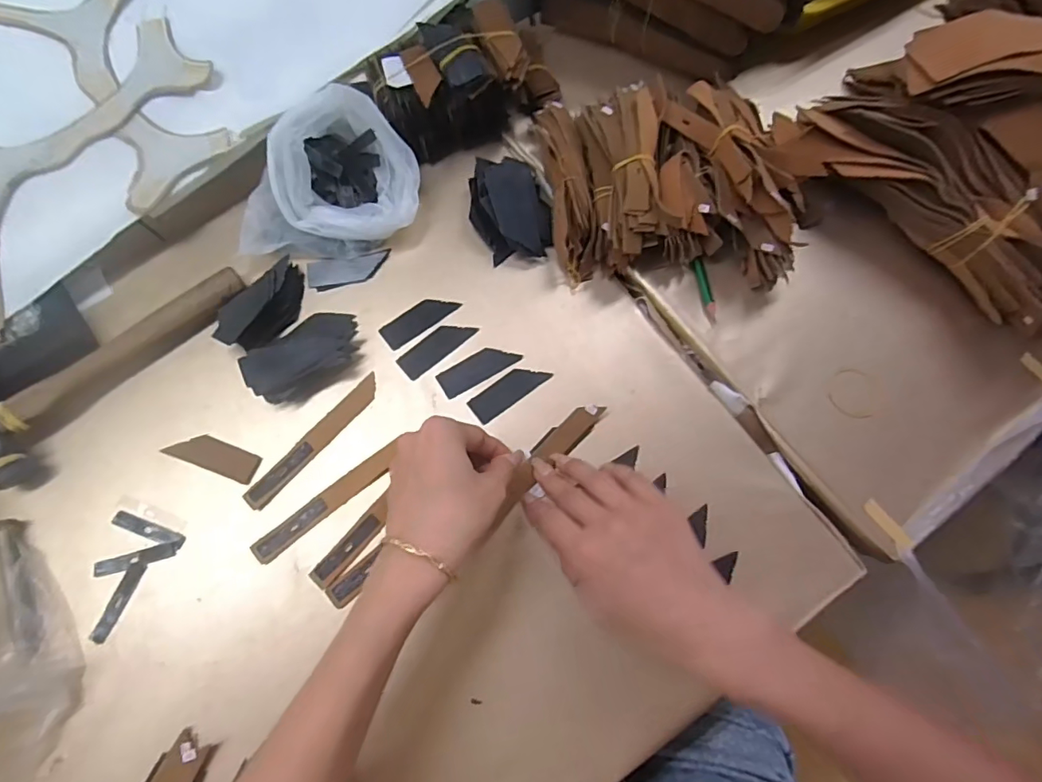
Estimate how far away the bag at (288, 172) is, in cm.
42.0
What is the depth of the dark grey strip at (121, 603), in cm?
35.8
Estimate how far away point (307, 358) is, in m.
0.385
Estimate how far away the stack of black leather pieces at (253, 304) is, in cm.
41.5
